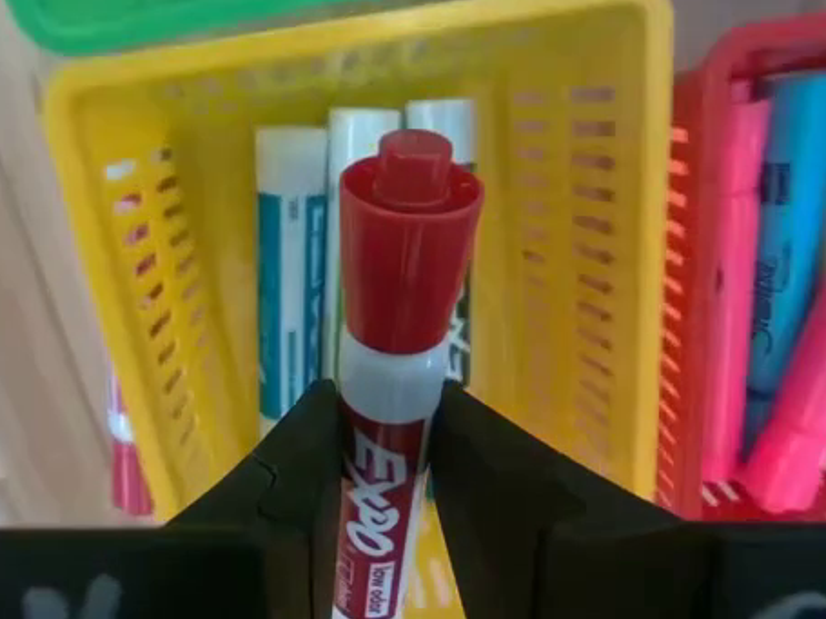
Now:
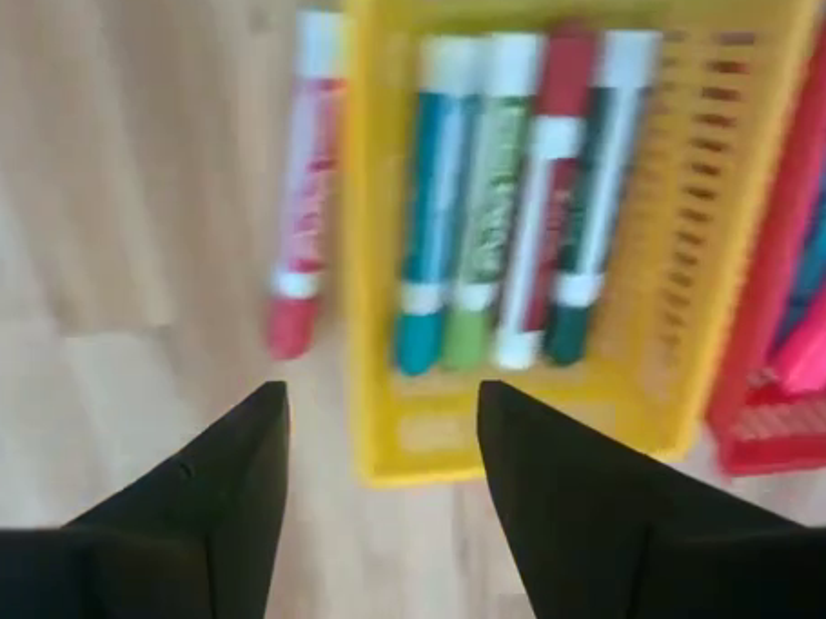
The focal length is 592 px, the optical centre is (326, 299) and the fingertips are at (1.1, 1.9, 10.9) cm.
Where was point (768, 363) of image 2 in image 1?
[738, 470]
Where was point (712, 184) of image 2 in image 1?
[607, 269]
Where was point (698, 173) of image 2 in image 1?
[588, 257]
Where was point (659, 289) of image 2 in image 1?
[581, 403]
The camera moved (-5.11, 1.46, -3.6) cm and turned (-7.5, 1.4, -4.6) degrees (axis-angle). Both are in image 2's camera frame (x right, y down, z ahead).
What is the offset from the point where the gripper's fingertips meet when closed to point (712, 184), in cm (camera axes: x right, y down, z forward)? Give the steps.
In image 1: (607, 269)
Lens distortion: small
Without the rotation = (607, 269) rotated by (7.5, -1.4, 4.6) degrees = (598, 213)
Shift in x = 598 - 712 = -114 px
Pixels from centre = 598 - 326 = 272 px
Depth = (focal length * move right - pixels from centre * move ahead) / shift = (592 * (-5.11) - 272 * (-3.6)) / (-114) = (-3025.12 - (-979.2)) / (-114) = -2045.92 / (-114) = 17.9 cm
Right of the camera ~ 11.8 cm
Down from the camera ~ -3.5 cm
From the fingertips = (right, down, depth) - fingertips = (11.8, -3.5, 17.9) - (1.1, 1.9, 10.9) = (10.7, -5.4, 7.0) cm
Between the fingers? no
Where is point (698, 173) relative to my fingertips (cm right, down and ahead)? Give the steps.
In image 1: (588, 257)
Lens distortion: small
Without the rotation = (588, 257) rotated by (7.5, -1.4, 4.6) degrees = (580, 200)
Shift in x = 580 - 698 = -118 px
Pixels from centre = 580 - 326 = 254 px
Depth = (focal length * move right - pixels from centre * move ahead) / shift = (592 * (-5.11) - 254 * (-3.6)) / (-118) = (-3025.12 - (-914.4)) / (-118) = -2110.72 / (-118) = 17.9 cm
Right of the camera = (x - centre x) * depth / focal length = (698 - 326) * 17.9 / 592 = 11.2 cm
Down from the camera = (y - centre y) * depth / focal length = (173 - 299) * 17.9 / 592 = -3.8 cm
From the fingertips = (right, down, depth) - fingertips = (11.2, -3.8, 17.9) - (1.1, 1.9, 10.9) = (10.1, -5.7, 7.0) cm
Between the fingers? no
